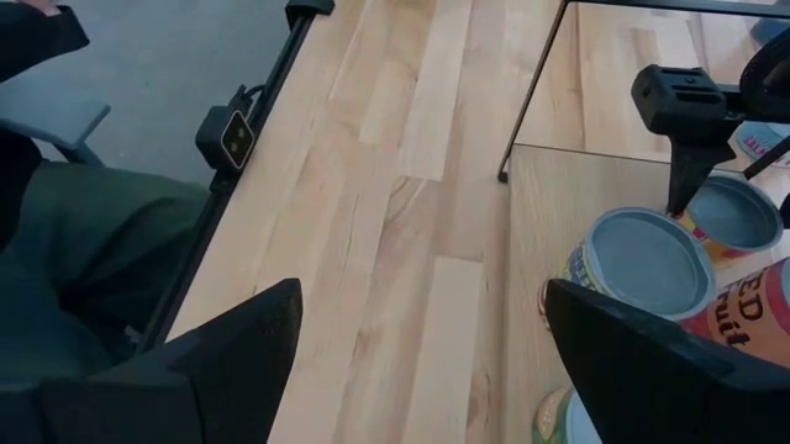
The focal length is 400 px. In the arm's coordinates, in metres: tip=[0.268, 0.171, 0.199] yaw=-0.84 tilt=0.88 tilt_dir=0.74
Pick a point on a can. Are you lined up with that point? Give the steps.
Can: at (744, 320)
Spot straight below the gripper: (412, 395)
Offset right in the picture ≈ 0.188 m
Offset up in the picture ≈ 0.027 m
Picture right, in the arm's axes = (cos(yaw), sin(yaw)) = (cos(-0.84), sin(-0.84)) = (0.667, -0.745)
Picture up, in the arm's axes = (-sin(yaw), cos(yaw)) = (0.745, 0.667)
Move = offset right × picture right + offset up × picture up = 0.188 × (0.667, -0.745) + 0.027 × (0.745, 0.667) = (0.146, -0.122) m
Target = tip + move = (0.268, 0.171) + (0.146, -0.122) = (0.414, 0.049) m
Length of the move = √(0.146² + (-0.122)²) = 0.190 m
Lined up (within 0.02 m)? 0.190 ≥ 0.02, so no
